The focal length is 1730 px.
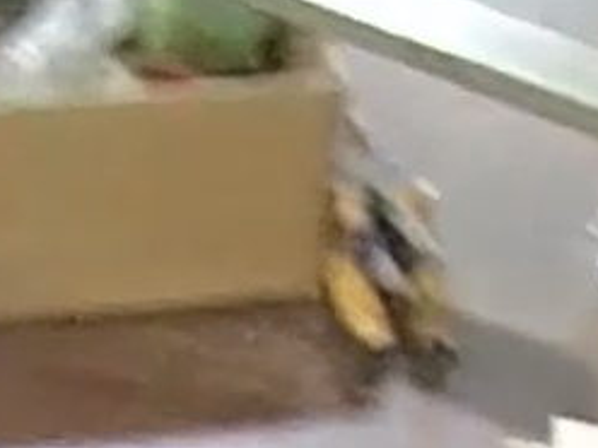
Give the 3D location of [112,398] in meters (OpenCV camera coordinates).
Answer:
(-0.085, 0.079, 0.789)

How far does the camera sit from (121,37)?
2.973 feet

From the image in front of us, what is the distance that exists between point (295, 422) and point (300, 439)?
1.2 cm

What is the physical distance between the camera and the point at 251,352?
2.660ft

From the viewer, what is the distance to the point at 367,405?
0.79 m

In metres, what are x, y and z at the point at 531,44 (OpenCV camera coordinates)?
(0.117, -0.090, 0.869)

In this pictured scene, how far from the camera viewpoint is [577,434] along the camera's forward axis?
739 mm

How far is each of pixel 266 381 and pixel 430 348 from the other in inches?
3.04

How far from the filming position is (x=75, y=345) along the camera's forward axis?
81.6cm

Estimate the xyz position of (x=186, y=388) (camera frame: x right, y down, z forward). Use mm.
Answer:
(-51, 75, 796)

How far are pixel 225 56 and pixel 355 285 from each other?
146mm

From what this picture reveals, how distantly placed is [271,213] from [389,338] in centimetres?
8.1

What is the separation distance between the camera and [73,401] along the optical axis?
0.79 metres

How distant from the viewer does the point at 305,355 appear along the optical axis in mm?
810

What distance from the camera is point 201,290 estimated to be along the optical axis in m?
0.79

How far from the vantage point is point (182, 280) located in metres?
0.79
